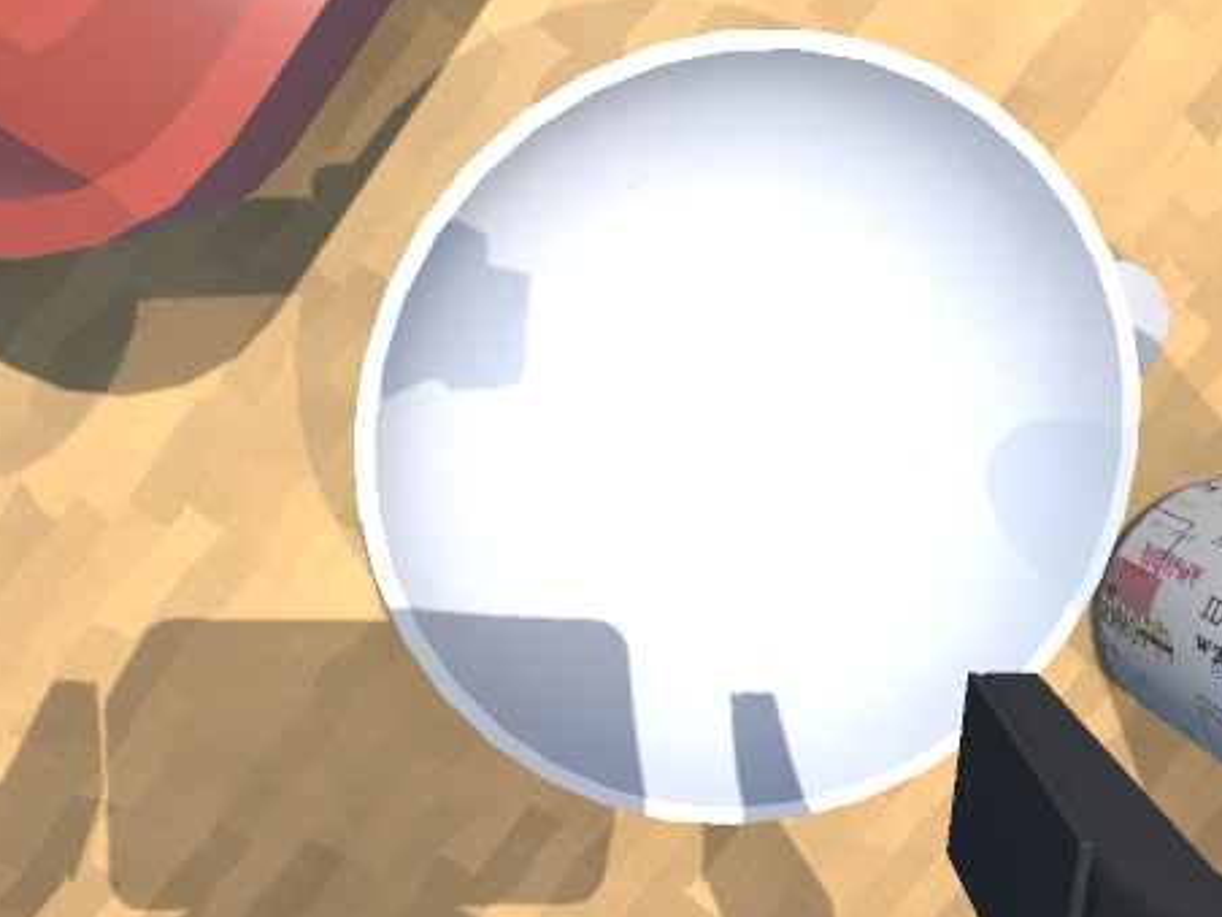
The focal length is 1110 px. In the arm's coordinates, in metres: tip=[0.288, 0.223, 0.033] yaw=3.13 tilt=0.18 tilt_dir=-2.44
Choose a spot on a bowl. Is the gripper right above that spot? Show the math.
Bowl: at (744, 426)
Going straight down, the gripper lands at: (415, 500)
Error right in the picture: about 0.062 m
Error up in the picture: about 0.008 m
Picture right, in the arm's axes = (cos(yaw), sin(yaw)) = (cos(3.13), sin(3.13)) = (-1.000, 0.012)
Picture up, in the arm's axes = (-sin(yaw), cos(yaw)) = (-0.012, -1.000)
Move = error right * picture right + error up * picture up = 0.062 * (-1.000, 0.012) + 0.008 * (-0.012, -1.000) = (-0.062, -0.007) m
New position = tip + move = (0.288, 0.223) + (-0.062, -0.007) = (0.226, 0.216) m
Distance to move = sqrt((-0.062)^2 + (-0.007)^2) = 0.062 m
Lined up (within 0.02 m)? 0.062 >= 0.02, so no
